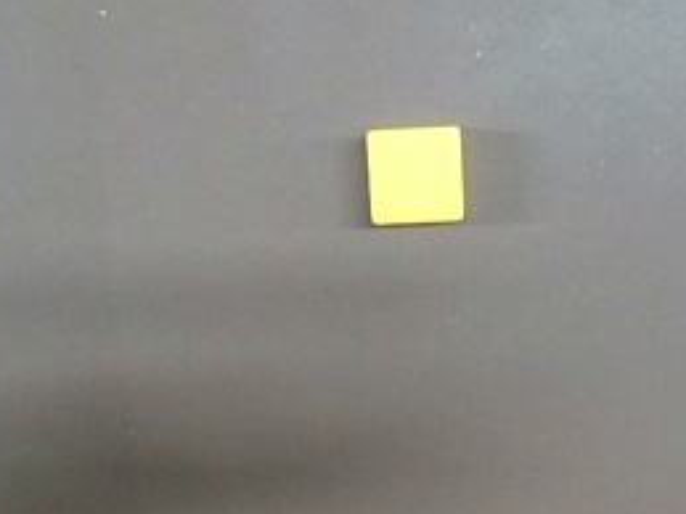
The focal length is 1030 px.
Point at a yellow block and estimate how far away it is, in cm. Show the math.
Pixel: (414, 160)
Edges: (412, 129), (418, 225)
Apparent span = sqrt((418 - 412)**2 + (225 - 129)**2) = 96 px
Real span ~ 5.1 cm
Depth = focal length * real span / apparent span = 1030 * 5.1 / 96 = 54.7 cm
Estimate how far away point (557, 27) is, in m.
0.57
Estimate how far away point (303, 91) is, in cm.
58.5
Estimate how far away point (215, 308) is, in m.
0.61
